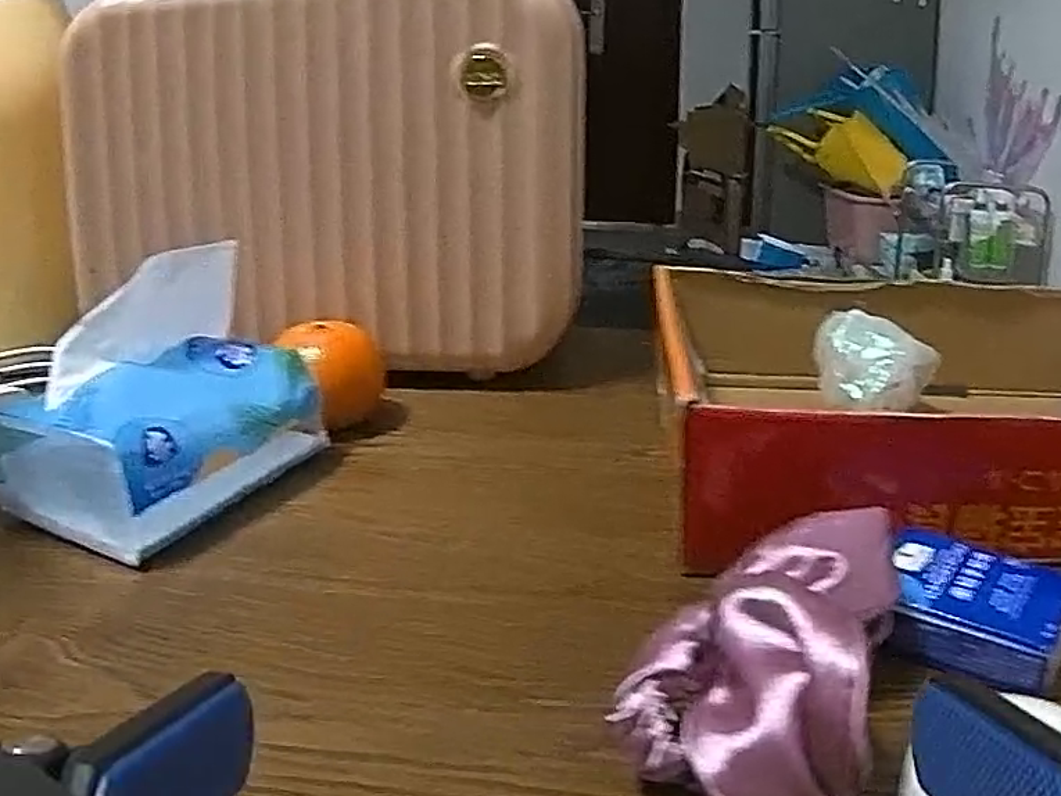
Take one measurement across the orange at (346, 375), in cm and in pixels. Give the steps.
Real span ≈ 5.6 cm
Edges: (313, 322), (370, 414)
Apparent span = sqrt((370 - 313)^2 + (414 - 322)^2) = 108 px
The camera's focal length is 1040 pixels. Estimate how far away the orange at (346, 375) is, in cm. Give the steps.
Depth = focal length * real span / apparent span = 1040 * 5.6 / 108 = 53.9 cm
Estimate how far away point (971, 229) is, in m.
1.94
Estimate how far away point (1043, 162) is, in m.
2.06
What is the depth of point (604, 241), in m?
4.66
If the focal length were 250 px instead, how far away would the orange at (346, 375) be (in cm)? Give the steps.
Depth = focal length * real span / apparent span = 250 * 5.6 / 108 = 13.0 cm
